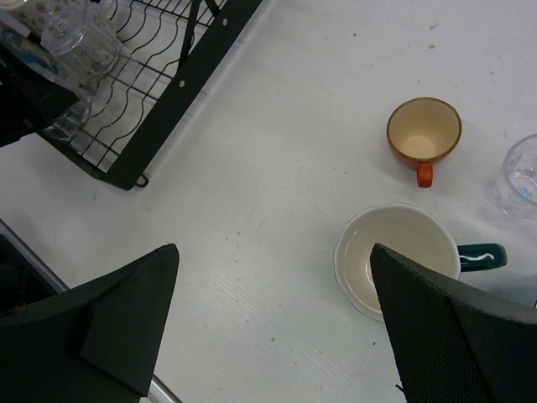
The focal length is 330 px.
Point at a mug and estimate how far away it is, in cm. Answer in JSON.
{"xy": [424, 129], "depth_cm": 33.6}
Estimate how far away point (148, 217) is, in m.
0.426
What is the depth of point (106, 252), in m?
0.431
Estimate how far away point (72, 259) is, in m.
0.444
